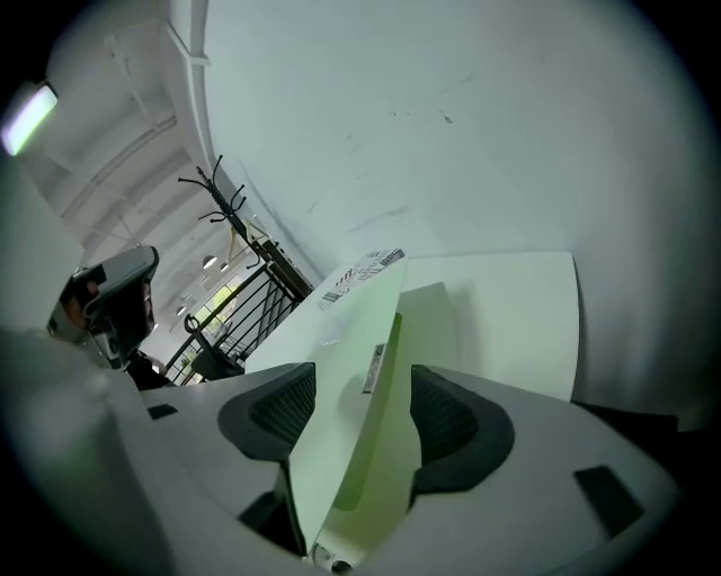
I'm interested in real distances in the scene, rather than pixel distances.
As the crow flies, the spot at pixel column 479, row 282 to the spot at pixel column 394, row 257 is 0.236 m.
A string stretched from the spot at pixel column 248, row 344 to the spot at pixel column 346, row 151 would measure 3.102 m.
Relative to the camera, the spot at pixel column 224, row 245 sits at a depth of 4.743 m.
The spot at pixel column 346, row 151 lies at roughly 0.354 m from the camera.
